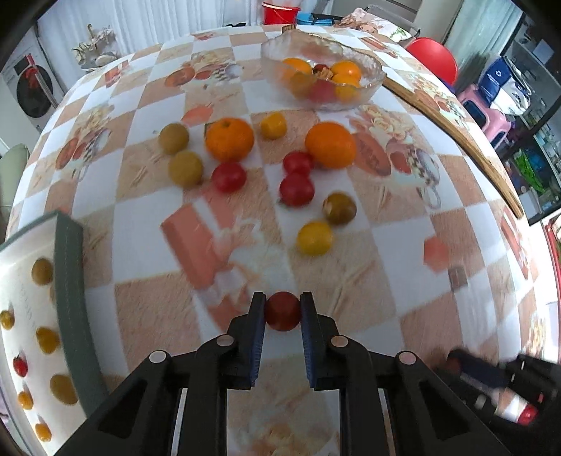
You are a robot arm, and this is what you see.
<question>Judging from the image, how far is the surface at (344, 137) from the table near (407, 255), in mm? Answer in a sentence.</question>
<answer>The table near (407, 255) lies at a distance from the surface at (344, 137) of about 97 mm.</answer>
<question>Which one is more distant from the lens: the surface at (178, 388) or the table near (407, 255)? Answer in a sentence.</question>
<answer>Seen from the camera, of the surface at (178, 388) and the table near (407, 255) the further one is the table near (407, 255).</answer>
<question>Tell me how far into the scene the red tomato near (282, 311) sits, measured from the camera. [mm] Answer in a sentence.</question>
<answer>The camera is separated from the red tomato near (282, 311) by 108 mm.</answer>
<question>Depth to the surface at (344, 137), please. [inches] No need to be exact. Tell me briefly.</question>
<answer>The surface at (344, 137) sits 6 in from the camera.</answer>
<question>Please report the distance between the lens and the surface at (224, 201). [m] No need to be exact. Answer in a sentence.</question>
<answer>The distance from the camera to the surface at (224, 201) is 0.15 m.</answer>
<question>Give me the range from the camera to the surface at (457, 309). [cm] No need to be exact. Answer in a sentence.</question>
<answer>Seen from the camera, the surface at (457, 309) lies at a depth of 13 cm.</answer>
